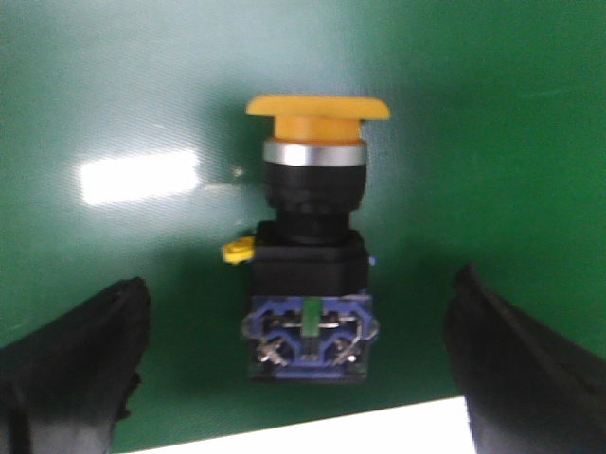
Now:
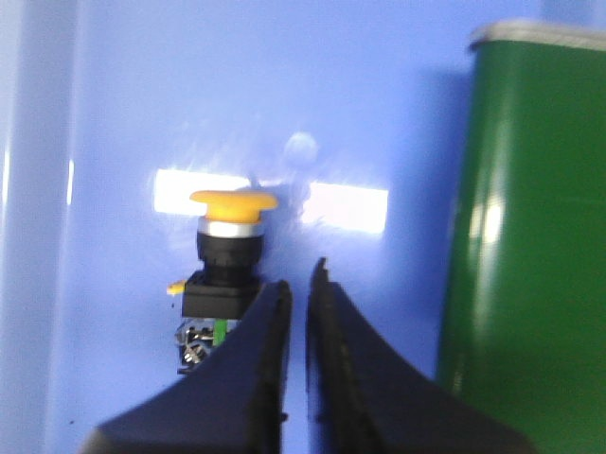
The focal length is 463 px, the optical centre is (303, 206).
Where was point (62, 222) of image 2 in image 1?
out of view
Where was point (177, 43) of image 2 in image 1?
out of view
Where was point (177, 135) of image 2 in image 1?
out of view
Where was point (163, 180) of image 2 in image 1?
out of view
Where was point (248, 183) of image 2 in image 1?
out of view
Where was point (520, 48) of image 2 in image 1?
out of view
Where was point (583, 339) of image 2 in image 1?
out of view
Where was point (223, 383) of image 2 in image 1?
on the gripper
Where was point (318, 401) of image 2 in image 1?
on the gripper
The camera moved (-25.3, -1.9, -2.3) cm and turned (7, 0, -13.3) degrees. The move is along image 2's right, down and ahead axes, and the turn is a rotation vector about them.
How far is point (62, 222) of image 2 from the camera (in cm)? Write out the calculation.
In image 1: out of view, so can't triangulate
Depth ~ 21.8 cm
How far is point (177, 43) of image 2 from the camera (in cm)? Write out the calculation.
In image 1: out of view, so can't triangulate
Depth ~ 22.3 cm
